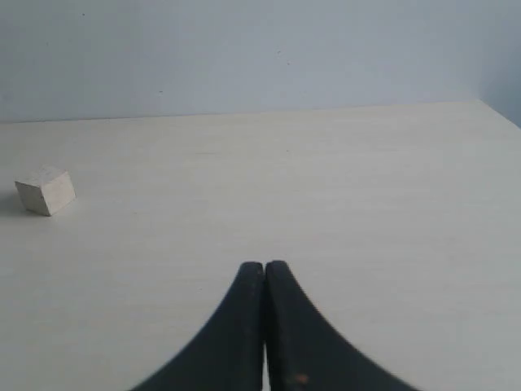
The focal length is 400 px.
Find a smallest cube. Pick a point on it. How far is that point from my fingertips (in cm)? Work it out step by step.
Where the fingertips would meet: at (264, 293), depth: about 12.0 cm
Smallest cube: at (45, 191), depth: about 43.7 cm
Forward = object depth - fingertip depth = 43.7 - 12.0 = 31.7 cm
Right of the fingertips: about -23.2 cm
Down from the fingertips: about -2.1 cm
Total distance = sqrt(forward^2 + right^2 + down^2) = sqrt(31.7^2 + (-23.2)^2 + (-2.1)^2) = 39.3 cm
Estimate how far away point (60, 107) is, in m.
0.664
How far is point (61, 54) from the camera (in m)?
0.616
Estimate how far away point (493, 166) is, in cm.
52.6
